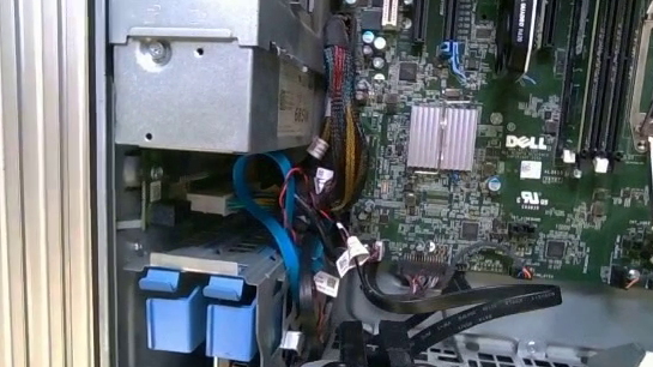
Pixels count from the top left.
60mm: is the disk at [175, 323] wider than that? nope
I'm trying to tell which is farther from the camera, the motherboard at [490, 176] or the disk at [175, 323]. the motherboard
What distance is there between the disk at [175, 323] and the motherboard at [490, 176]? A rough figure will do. 218mm
